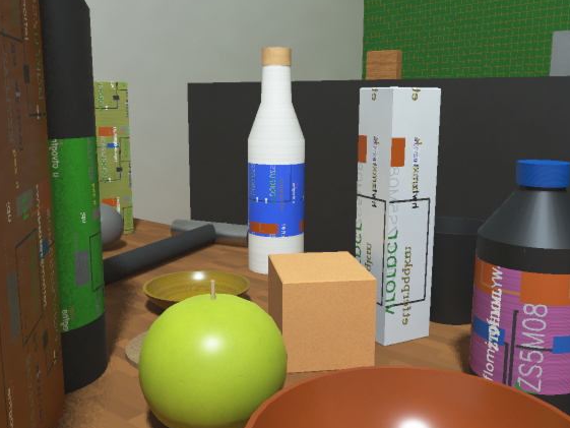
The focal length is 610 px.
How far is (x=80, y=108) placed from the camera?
0.364 metres

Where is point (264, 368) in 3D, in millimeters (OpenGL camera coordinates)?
(-10, -77, -304)

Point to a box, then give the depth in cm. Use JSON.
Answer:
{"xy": [397, 204], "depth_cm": 43.2}

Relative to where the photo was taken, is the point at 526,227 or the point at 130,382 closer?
the point at 526,227

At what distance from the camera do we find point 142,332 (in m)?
0.464

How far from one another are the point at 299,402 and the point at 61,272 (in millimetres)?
166

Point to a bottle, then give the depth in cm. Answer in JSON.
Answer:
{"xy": [275, 167], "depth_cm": 61.6}

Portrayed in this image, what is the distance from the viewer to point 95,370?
1.290 feet

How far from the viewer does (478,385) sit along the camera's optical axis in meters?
0.299

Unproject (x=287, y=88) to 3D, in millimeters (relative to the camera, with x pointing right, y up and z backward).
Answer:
(2, 127, -621)

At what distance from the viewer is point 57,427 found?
1.108 feet

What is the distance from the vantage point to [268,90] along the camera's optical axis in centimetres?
61.9

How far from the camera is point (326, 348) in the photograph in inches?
15.91

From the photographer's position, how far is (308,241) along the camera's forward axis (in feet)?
3.838

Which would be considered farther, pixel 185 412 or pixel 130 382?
pixel 130 382

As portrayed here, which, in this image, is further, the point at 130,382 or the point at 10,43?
the point at 130,382

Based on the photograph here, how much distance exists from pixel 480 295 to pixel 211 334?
165mm

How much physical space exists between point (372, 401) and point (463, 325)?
208mm

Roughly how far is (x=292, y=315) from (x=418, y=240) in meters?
0.116
